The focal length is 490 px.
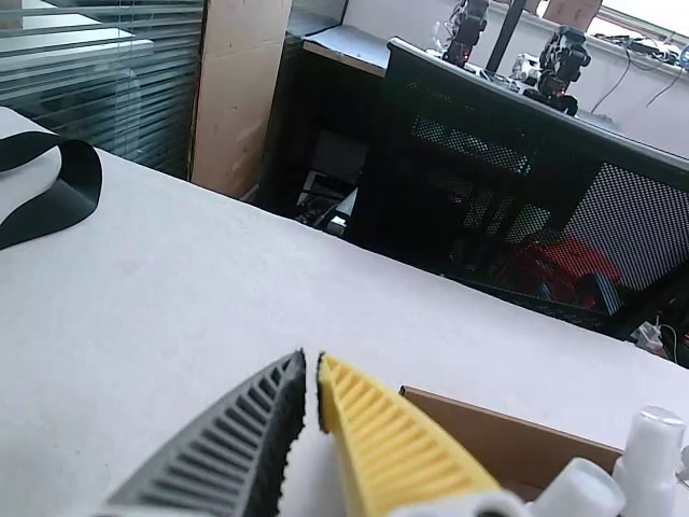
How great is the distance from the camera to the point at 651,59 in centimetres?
213.8

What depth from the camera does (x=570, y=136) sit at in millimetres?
685

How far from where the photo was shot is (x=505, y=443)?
33.8 centimetres

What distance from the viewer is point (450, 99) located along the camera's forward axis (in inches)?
28.11

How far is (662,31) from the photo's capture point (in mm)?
2106

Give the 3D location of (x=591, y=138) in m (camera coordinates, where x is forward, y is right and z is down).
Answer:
(0.677, 0.350, -0.163)

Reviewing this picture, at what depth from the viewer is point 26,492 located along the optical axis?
0.826 ft

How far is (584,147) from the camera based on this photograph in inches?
26.96

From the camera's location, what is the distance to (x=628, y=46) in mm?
2150

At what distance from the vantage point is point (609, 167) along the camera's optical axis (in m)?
0.685
